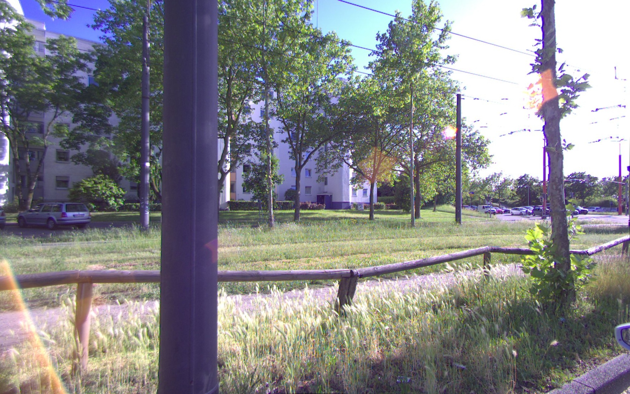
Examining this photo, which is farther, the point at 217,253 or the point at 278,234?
the point at 278,234

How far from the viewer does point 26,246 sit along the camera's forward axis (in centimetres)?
875

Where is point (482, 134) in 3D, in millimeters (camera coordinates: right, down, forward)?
(16579, -6254, 32397)

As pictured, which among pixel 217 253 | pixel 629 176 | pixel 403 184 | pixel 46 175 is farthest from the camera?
pixel 403 184

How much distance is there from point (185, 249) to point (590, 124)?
24.7m

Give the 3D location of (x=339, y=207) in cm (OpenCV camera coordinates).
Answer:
(308, 113, 4530)

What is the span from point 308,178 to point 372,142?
19701 mm

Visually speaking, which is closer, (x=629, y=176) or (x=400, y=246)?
(x=400, y=246)

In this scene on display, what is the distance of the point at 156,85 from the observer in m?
1.81

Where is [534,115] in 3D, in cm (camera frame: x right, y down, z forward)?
(302, -112, 449)

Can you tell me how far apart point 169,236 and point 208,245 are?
1911mm

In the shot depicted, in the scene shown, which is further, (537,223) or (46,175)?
(46,175)

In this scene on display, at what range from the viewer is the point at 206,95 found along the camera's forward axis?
75.2 inches

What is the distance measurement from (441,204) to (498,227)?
4815cm

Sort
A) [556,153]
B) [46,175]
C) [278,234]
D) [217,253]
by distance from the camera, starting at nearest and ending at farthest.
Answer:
[556,153] → [217,253] → [278,234] → [46,175]

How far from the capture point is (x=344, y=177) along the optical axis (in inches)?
2052

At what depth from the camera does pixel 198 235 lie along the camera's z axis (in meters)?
11.1

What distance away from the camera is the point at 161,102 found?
1.78 m

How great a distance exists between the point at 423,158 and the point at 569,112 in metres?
32.8

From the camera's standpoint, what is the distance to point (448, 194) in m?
69.8

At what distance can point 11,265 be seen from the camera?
6.29 metres

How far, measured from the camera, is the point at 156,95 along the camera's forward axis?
1794mm

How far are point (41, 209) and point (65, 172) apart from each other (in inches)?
842
